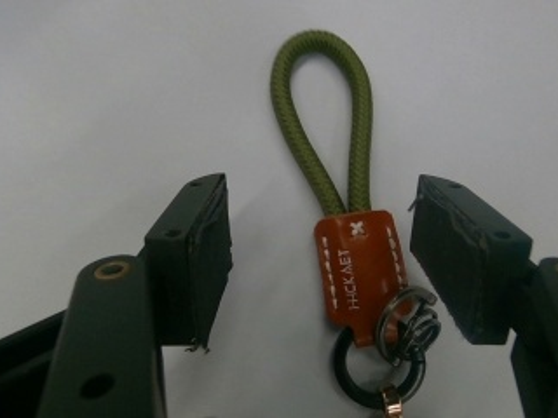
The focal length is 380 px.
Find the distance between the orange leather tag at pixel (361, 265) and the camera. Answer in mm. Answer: Its depth is about 111 mm.
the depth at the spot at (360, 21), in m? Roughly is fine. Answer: The camera is 0.14 m from the spot at (360, 21).
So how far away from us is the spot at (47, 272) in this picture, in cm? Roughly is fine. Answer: Roughly 12 cm.
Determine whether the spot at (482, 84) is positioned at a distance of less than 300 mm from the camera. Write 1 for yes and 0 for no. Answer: 1
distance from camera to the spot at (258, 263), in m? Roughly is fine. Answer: Looks like 0.12 m.
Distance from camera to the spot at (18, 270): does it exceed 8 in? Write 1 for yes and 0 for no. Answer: 0
